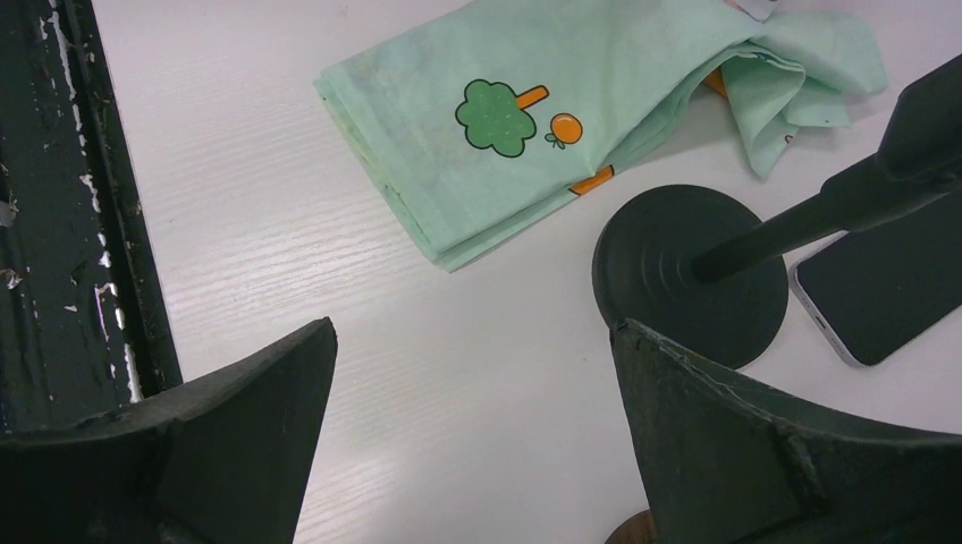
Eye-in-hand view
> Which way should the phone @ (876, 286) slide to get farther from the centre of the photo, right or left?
Right
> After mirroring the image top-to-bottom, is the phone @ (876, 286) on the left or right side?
Right
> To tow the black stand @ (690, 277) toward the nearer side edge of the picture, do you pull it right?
Yes
